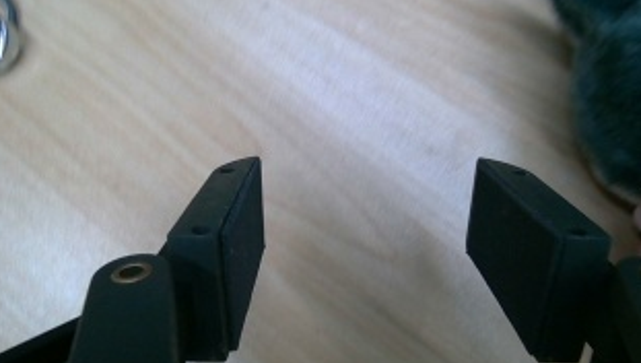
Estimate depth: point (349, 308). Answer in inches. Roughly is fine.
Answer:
Close to 5 inches.
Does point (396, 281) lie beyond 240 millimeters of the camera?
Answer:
no
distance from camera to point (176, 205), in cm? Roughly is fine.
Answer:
That's 13 centimeters.
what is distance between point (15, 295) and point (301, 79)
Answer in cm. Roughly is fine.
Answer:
roughly 10 centimeters
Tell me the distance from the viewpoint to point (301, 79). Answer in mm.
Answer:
Estimated at 138 millimeters.
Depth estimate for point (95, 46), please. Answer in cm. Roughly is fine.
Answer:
Its depth is about 14 centimeters.
